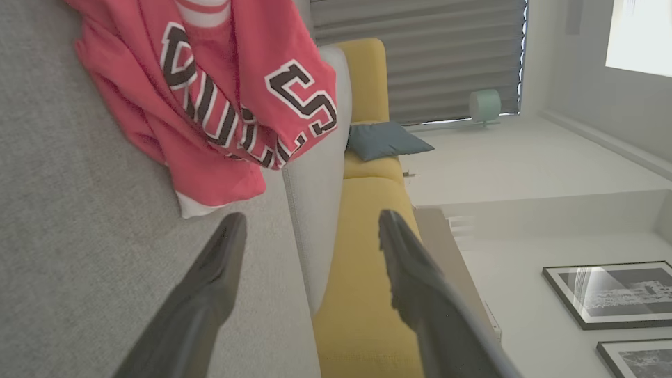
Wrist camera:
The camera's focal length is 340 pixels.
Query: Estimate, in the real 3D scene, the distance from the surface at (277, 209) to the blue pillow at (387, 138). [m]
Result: ~1.73 m.
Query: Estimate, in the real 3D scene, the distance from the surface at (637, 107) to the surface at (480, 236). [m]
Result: ~1.59 m.
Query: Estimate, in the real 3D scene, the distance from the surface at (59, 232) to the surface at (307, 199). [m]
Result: ~0.62 m.
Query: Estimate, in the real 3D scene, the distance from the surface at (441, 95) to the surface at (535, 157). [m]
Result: ~1.40 m.
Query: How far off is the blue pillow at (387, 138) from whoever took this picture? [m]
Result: ~2.07 m.
